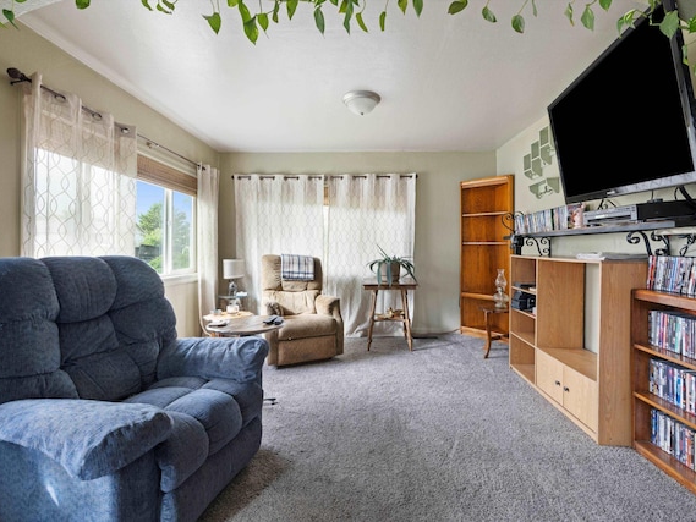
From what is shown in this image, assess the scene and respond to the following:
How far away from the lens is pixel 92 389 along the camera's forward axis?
1.56 meters

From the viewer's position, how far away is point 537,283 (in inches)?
106

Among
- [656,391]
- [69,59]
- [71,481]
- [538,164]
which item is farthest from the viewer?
[538,164]

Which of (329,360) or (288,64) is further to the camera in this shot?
(329,360)

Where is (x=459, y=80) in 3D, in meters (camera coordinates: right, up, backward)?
(0.83, 1.35, -2.58)

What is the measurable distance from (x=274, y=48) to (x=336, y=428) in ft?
7.93

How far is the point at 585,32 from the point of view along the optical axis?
2.00 m

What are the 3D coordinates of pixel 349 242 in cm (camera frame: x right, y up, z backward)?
(2, 23, -443)

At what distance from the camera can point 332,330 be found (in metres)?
3.41

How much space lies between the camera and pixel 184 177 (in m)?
3.74

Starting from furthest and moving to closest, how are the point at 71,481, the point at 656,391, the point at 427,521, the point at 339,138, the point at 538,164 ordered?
the point at 339,138 > the point at 538,164 > the point at 656,391 > the point at 427,521 > the point at 71,481

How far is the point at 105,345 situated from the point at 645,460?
2822 mm

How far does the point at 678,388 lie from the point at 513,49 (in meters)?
2.12

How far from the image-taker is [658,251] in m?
1.95

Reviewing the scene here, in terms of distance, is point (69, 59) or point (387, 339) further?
point (387, 339)

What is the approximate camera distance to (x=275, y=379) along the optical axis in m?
2.98

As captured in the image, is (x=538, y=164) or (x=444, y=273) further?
(x=444, y=273)

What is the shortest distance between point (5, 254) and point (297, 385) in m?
2.01

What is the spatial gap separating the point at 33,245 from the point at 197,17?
1.56 meters

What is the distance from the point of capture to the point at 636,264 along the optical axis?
75.5 inches

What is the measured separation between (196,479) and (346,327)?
3.09 meters

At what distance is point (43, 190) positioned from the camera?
2.04 metres

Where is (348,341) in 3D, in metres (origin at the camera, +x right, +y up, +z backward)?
(0.01, -0.97, -4.15)
